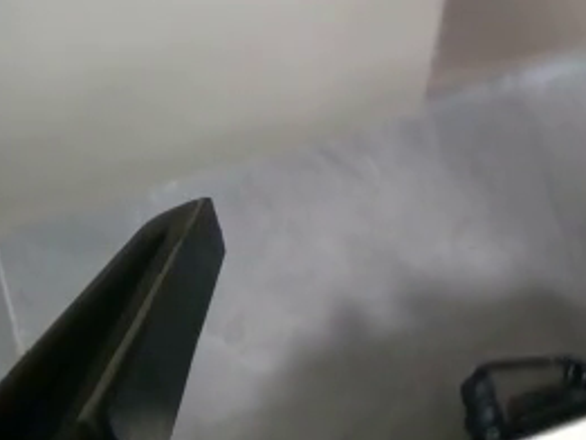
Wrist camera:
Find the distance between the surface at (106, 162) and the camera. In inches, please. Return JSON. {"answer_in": 23.3}
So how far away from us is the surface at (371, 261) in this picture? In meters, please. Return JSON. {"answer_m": 0.756}
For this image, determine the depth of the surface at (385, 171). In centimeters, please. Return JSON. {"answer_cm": 77.0}
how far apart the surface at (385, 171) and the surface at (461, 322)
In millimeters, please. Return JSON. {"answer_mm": 177}
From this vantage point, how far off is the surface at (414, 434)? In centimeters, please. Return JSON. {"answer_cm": 72.2}
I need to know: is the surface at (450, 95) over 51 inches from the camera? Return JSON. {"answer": false}
